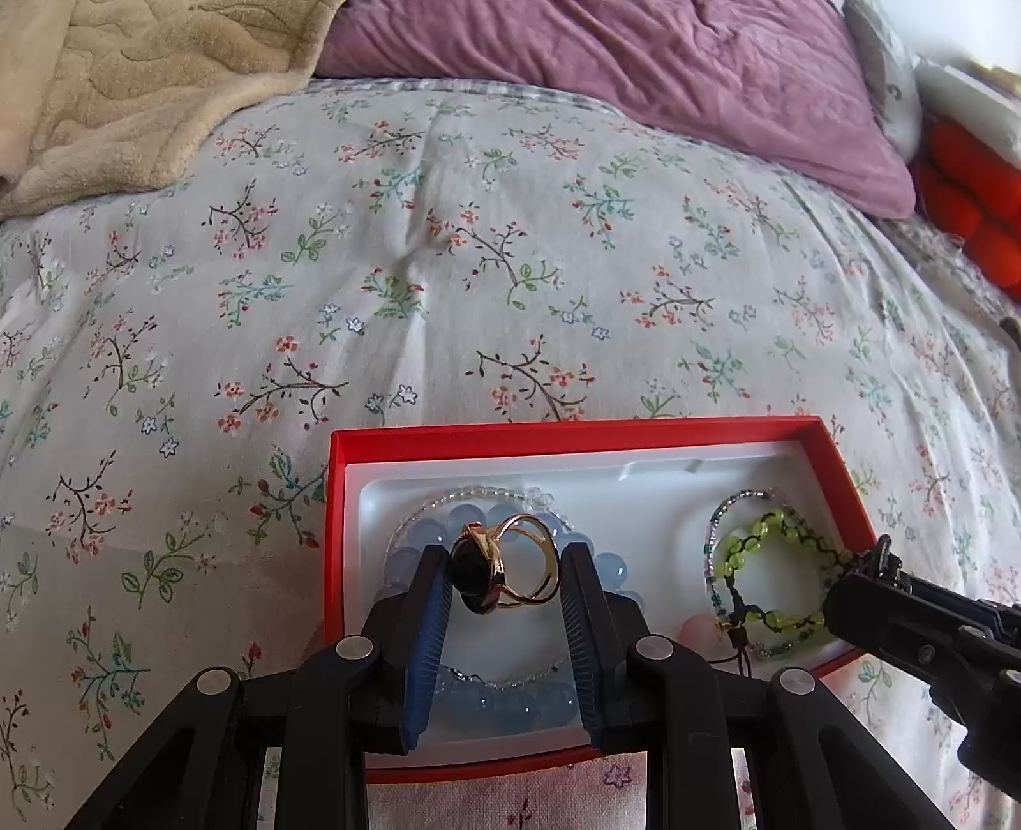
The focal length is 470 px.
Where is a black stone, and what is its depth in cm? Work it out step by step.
Pixel: (469, 565)
Endpoints: (469, 536), (469, 596)
Apparent size = 596 - 536 = 60 px
Actual size ~ 1.5 cm
Distance = focal length * actual size / apparent size = 470 * 1.5 / 60 = 11.8 cm
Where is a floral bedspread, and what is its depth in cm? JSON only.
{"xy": [406, 251], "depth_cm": 24.3}
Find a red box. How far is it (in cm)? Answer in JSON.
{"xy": [579, 436], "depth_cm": 14.1}
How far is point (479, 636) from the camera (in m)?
0.117
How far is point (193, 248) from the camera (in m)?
0.237
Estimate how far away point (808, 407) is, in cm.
22.7
